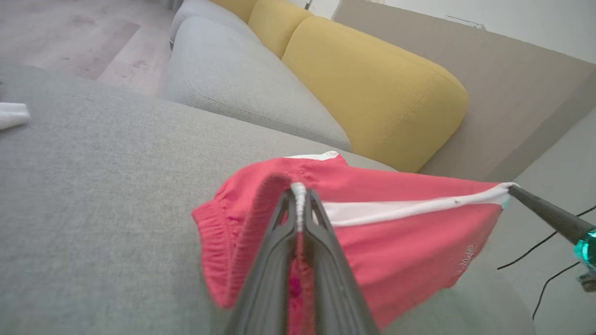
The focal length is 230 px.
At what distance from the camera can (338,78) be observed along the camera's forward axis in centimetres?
99.8

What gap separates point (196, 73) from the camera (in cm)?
56.3

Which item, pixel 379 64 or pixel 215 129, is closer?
pixel 215 129

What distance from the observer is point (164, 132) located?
25.7 cm

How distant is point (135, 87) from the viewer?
103.5cm

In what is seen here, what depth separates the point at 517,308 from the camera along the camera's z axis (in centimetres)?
38.5

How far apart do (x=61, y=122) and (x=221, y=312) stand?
223 millimetres

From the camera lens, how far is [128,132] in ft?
0.748

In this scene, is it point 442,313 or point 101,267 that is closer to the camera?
point 101,267

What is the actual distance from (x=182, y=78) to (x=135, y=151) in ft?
1.400

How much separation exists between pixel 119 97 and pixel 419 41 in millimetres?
1257

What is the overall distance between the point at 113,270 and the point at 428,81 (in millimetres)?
841

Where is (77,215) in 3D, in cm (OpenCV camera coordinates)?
(-14.8, 2.5, 14.6)

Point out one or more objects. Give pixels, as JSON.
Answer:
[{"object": "garment", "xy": [396, 232]}]

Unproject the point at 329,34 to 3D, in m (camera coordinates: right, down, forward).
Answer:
(0.157, -0.722, 1.131)

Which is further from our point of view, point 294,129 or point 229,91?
point 294,129

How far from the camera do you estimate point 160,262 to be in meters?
0.152

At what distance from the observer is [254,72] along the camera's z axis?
730mm
